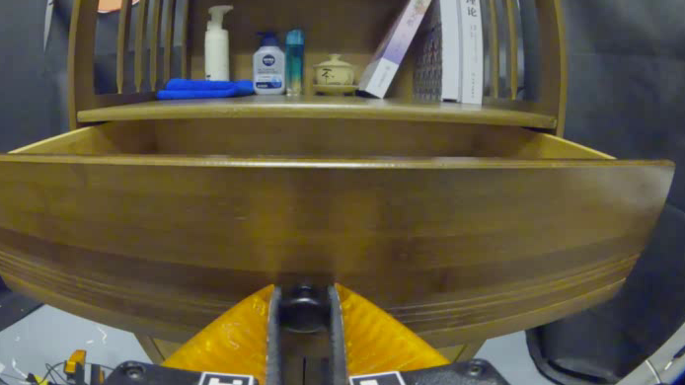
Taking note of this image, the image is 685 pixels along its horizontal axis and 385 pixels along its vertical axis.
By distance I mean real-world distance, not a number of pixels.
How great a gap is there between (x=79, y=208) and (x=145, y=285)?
0.060m

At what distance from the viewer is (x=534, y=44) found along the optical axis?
0.762 m

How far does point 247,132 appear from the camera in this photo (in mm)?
345

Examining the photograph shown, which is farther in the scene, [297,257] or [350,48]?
[350,48]

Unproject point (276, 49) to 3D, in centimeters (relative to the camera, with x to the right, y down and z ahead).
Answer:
(-11.5, -29.7, 51.7)

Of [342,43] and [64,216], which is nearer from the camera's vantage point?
[64,216]

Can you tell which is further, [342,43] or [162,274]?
[342,43]

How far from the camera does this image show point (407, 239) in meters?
0.143

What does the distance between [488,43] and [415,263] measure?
1.449 feet

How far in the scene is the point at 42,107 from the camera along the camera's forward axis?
2.304 feet

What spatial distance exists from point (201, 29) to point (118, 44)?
0.271 meters

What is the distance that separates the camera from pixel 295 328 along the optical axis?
0.130m

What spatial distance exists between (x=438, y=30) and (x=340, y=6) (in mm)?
223

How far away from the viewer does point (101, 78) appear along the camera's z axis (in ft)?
2.497

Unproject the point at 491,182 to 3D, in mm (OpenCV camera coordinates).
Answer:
(69, -4, 136)

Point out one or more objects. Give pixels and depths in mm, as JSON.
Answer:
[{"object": "cabinet", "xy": [317, 0], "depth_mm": 511}, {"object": "lidded ceramic pot", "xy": [334, 72], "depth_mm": 507}, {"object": "small dark knob", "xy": [304, 306], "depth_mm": 129}, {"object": "blue cloth", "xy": [203, 89], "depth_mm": 440}, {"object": "drawer", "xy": [312, 227], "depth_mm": 137}, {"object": "white pump bottle", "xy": [217, 44], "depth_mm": 469}]

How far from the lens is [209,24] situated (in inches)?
17.98

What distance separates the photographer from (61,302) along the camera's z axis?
14.6cm
